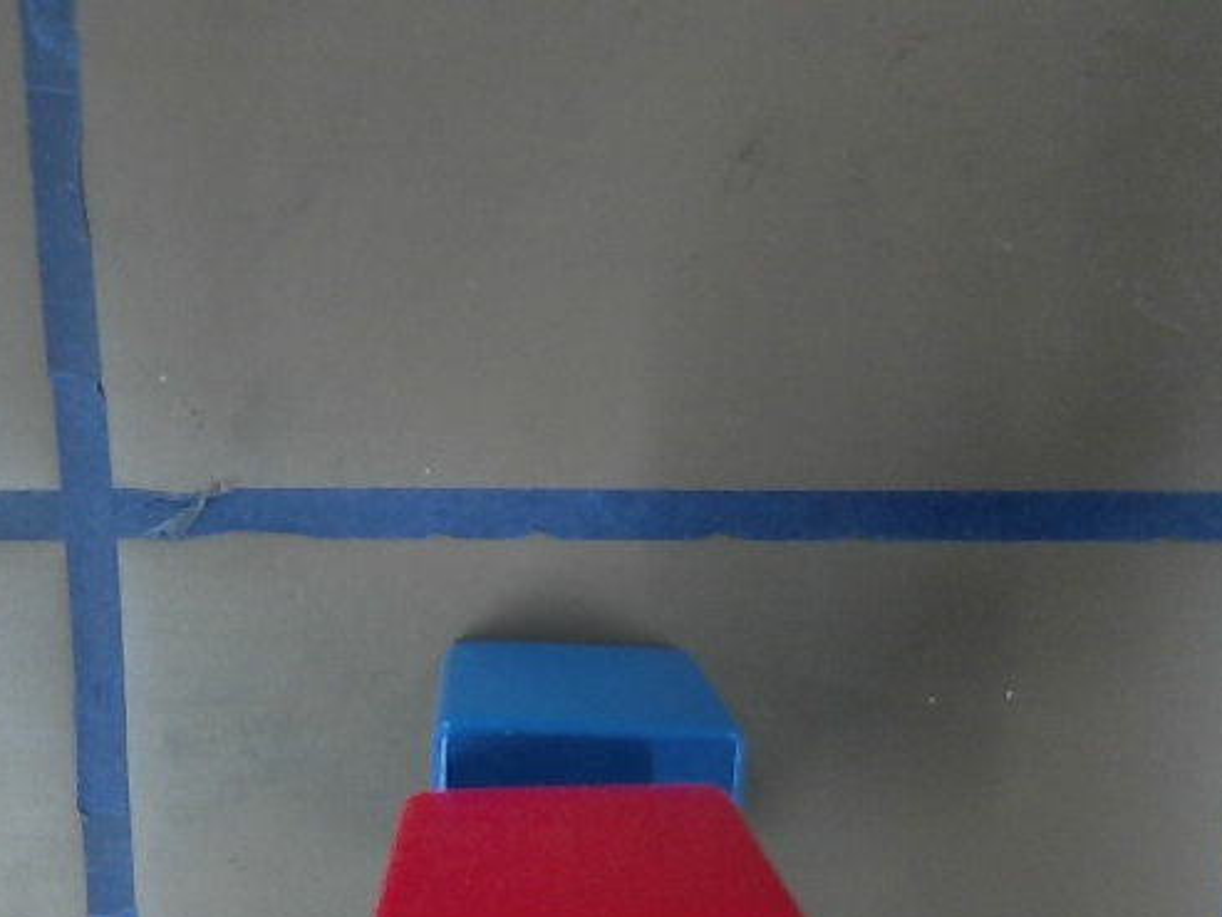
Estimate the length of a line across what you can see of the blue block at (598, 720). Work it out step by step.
Physical size ~ 4.8 cm
Edge pixels: (440, 714), (737, 726)
Apparent size = sqrt((737 - 440)**2 + (726 - 714)**2) = 297 px
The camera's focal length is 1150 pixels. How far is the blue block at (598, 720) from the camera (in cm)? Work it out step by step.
Distance = focal length * physical size / apparent size = 1150 * 4.8 / 297 = 18.6 cm
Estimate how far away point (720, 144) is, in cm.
20.8
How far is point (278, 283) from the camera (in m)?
0.213
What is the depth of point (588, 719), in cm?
18.5
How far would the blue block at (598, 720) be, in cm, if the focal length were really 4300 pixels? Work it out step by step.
Distance = focal length * physical size / apparent size = 4300 * 4.8 / 297 = 69.5 cm
